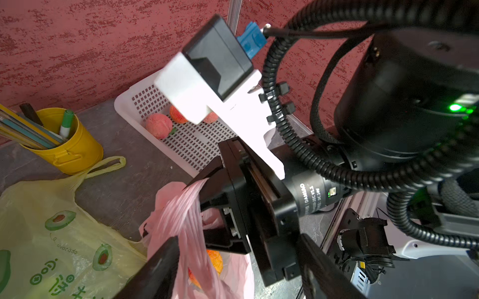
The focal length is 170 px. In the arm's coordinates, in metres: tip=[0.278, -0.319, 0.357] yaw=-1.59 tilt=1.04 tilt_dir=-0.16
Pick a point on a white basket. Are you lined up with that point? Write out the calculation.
White basket: at (190, 146)
Spot straight below the gripper: (226, 247)
Gap right in the picture: about -0.063 m
Gap up in the picture: about 0.259 m
Picture right, in the arm's axes = (cos(yaw), sin(yaw)) = (cos(-1.59), sin(-1.59)) = (-0.019, -1.000)
Picture up, in the arm's axes = (-sin(yaw), cos(yaw)) = (1.000, -0.019)
Move = gap right * picture right + gap up * picture up = -0.063 * (-0.019, -1.000) + 0.259 * (1.000, -0.019) = (0.260, 0.058) m
Target = tip + move = (0.278, -0.319) + (0.260, 0.058) = (0.538, -0.261) m
Distance to move = sqrt(0.260^2 + 0.058^2) = 0.266 m
Lined up (within 0.02 m)? 0.266 >= 0.02, so no
